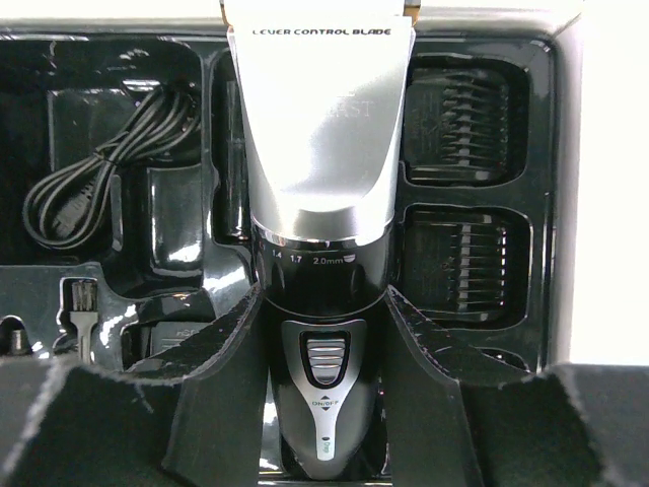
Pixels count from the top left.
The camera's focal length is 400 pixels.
farthest of the black tray seen at (545, 152) and the clipper seen at (319, 183): the black tray
measured distance the clipper seen at (319, 183) to the point at (489, 129): 0.10 meters
the point at (413, 198) depth from viewpoint: 0.17 meters
Euclidean the point at (311, 202)–the black tray seen at (545, 152): 0.12 meters
foreground pick, the point at (489, 129) vs the point at (69, 250): the point at (489, 129)
more distant: the point at (445, 94) or the point at (311, 202): the point at (445, 94)
